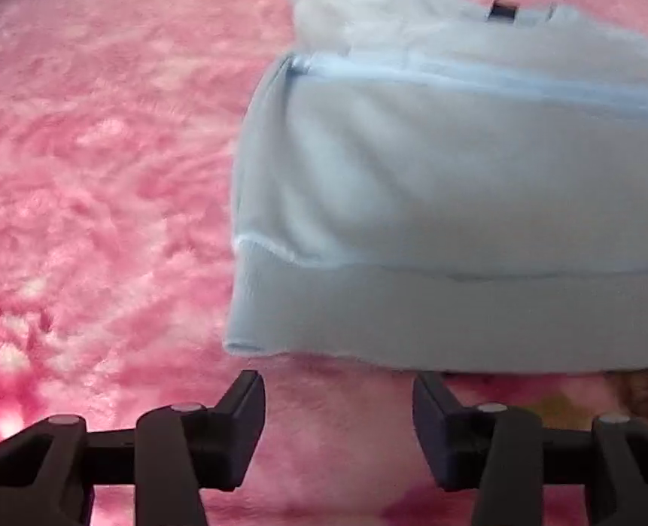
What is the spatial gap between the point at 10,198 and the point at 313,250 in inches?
7.06

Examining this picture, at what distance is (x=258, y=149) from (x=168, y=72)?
17.6cm

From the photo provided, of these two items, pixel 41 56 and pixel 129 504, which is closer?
pixel 129 504

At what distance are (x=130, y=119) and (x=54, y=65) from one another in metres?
0.159

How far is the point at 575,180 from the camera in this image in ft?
1.021

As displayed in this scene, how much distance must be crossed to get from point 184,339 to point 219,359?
0.058ft

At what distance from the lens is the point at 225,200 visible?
28.6cm

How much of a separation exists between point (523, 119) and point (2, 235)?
0.338 meters

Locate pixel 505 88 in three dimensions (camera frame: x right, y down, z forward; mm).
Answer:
(141, -136, 405)

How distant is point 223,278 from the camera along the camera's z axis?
0.804 ft

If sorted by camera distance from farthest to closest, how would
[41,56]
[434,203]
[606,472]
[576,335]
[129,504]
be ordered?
[41,56]
[434,203]
[576,335]
[129,504]
[606,472]

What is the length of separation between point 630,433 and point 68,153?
0.331 m

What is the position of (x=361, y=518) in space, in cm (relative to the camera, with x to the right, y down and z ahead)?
(1.2, 8.5, 17.4)

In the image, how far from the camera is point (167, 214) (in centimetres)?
27.7

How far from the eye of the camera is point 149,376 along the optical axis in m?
0.204

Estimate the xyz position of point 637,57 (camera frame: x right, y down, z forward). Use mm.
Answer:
(328, -215, 494)

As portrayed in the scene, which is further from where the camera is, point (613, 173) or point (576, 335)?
point (613, 173)

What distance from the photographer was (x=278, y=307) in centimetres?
22.3

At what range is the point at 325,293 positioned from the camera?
9.15 inches

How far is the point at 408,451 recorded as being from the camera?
189mm

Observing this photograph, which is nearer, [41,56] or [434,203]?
[434,203]

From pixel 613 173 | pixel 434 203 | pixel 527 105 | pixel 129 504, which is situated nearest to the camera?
pixel 129 504

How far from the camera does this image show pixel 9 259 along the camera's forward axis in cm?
24.6
